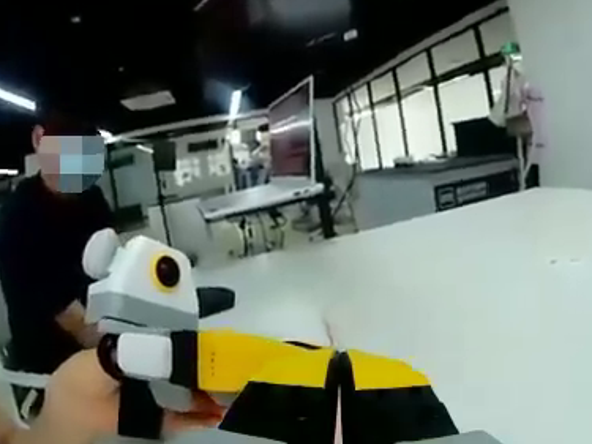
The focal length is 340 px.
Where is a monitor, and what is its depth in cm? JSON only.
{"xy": [291, 114], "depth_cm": 82.4}
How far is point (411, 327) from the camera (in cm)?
34.4
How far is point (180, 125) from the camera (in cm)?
506.6
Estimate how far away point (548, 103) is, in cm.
251.4
